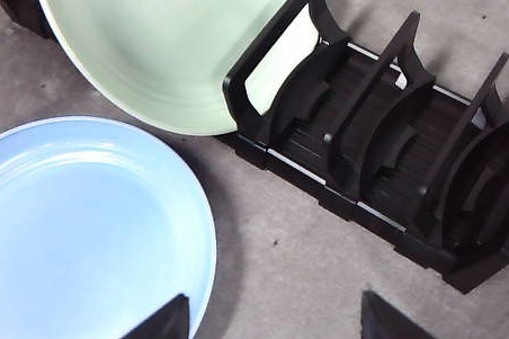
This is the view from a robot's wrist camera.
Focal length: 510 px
Measured from the camera, the blue plate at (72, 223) is 338 millimetres away.
The black rack at (435, 169) is located 166 millimetres from the end effector's fingertips.
In the photo, the blue plate is found to the left of the gripper.
